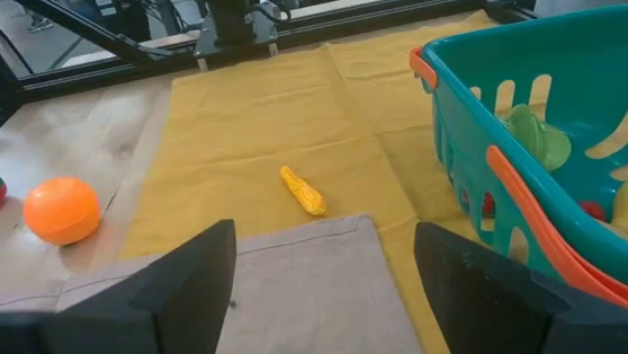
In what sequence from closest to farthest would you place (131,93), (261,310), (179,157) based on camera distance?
(261,310), (179,157), (131,93)

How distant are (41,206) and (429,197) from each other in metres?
0.293

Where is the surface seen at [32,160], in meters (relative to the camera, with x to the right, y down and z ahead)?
(-0.325, -0.019, 0.402)

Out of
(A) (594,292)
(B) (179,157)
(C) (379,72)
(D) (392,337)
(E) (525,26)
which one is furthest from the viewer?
(C) (379,72)

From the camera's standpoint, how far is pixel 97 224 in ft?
0.974

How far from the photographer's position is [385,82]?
41.5 cm

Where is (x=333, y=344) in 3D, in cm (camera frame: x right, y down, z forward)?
(1.1, 9.5, 20.6)

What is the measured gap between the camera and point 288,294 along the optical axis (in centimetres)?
23.2

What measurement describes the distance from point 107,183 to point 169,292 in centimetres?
33.6

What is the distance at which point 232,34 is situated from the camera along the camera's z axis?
529 mm

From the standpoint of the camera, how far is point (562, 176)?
275 millimetres

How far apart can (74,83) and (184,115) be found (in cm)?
23.8

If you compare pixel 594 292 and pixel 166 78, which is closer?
pixel 594 292

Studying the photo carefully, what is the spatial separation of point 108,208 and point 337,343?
236 mm

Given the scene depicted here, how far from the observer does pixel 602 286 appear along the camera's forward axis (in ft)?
0.391

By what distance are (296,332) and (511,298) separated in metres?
0.169

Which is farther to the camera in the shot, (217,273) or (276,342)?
(276,342)

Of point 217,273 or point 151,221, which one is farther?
point 151,221

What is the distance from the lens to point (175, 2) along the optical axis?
169.4cm

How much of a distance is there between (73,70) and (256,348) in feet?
1.816

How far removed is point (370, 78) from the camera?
42.7 cm

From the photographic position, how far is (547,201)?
0.137m

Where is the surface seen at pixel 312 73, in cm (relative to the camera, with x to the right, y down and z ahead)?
(-0.3, -12.9, 46.1)
